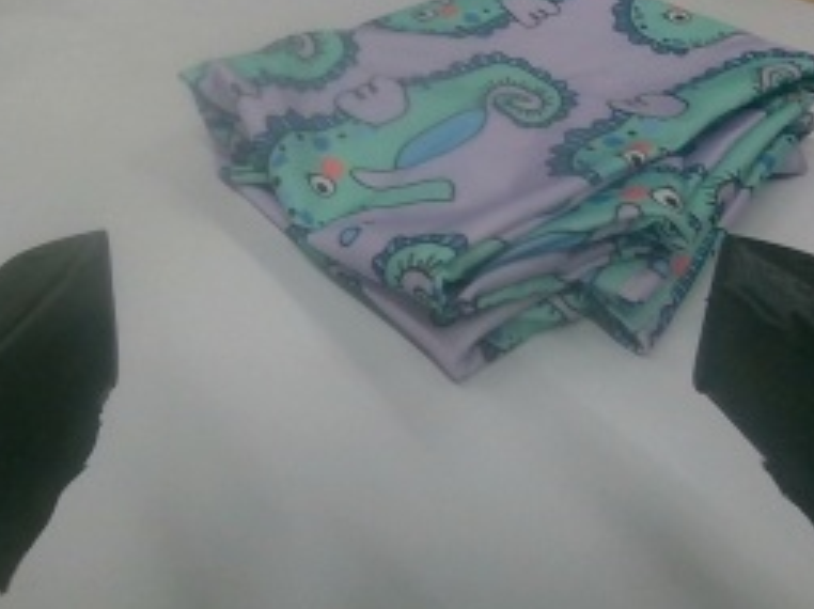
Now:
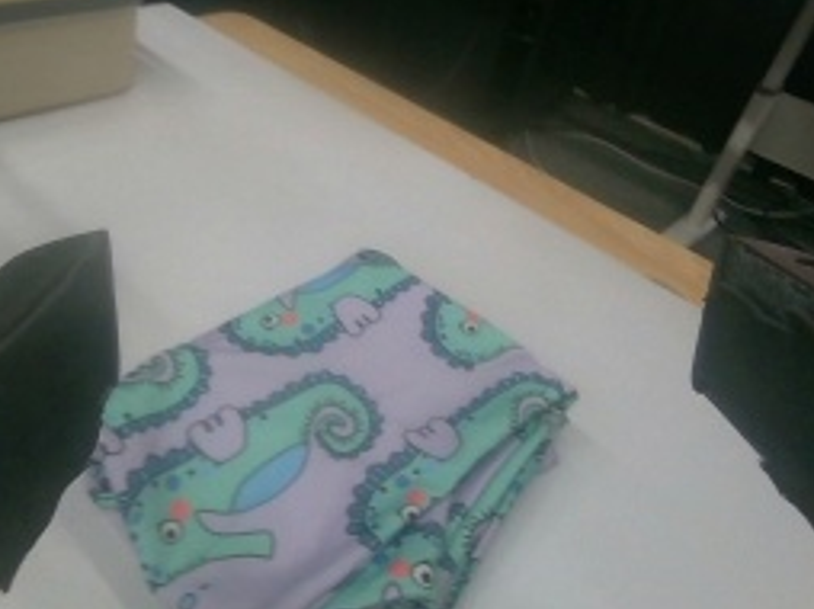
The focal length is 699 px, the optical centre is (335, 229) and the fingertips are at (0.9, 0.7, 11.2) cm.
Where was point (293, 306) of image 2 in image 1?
[450, 2]
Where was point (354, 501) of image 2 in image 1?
[554, 156]
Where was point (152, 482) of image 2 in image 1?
[296, 133]
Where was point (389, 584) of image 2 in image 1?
[623, 204]
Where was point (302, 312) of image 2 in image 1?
[463, 6]
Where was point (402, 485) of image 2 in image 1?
[613, 144]
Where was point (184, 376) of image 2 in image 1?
[326, 52]
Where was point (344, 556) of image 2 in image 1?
[553, 186]
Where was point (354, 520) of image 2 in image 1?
[557, 168]
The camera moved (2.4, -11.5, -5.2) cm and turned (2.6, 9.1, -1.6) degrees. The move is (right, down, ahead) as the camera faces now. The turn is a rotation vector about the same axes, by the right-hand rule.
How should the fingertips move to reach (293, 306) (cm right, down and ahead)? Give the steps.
Match in image 1: (450, 2)
Lens distortion: small
Without the rotation = (450, 2) rotated by (-2.6, -9.1, 1.6) degrees = (343, 41)
Parallax in y = 41 - 306 = -265 px
Pixels from centre = 41 - 229 = -188 px
Depth = (focal length * move down - pixels from centre * move ahead) / parallax = (699 * (-11.5) - (-188) * (-5.2)) / (-265) = (-8038.5 - 977.6) / (-265) = -9016.1 / (-265) = 34.0 cm
Right of the camera = (x - centre x) * depth / focal length = (293 - 335) * 34.0 / 699 = -2.0 cm
Down from the camera = (y - centre y) * depth / focal length = (306 - 229) * 34.0 / 699 = 3.7 cm
Offset = (right, down, depth) - fingertips = (-2.0, 3.7, 34.0) - (0.9, 0.7, 11.2) = (-2.9, 3.0, 22.8) cm
Would closing now pinch that exact spot? no
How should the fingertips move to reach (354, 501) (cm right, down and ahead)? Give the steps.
Match in image 1: (554, 156)
Lens distortion: small
Without the rotation = (554, 156) rotated by (-2.6, -9.1, 1.6) degrees = (438, 194)
Parallax in y = 194 - 501 = -307 px
Pixels from centre = 194 - 229 = -35 px
Depth = (focal length * move down - pixels from centre * move ahead) / parallax = (699 * (-11.5) - (-35) * (-5.2)) / (-307) = (-8038.5 - 182) / (-307) = -8220.5 / (-307) = 26.8 cm
Right of the camera = (x - centre x) * depth / focal length = (354 - 335) * 26.8 / 699 = 0.7 cm
Down from the camera = (y - centre y) * depth / focal length = (501 - 229) * 26.8 / 699 = 10.4 cm
Offset = (right, down, depth) - fingertips = (0.7, 10.4, 26.8) - (0.9, 0.7, 11.2) = (-0.2, 9.7, 15.6) cm
Would closing now pinch that exact spot? no
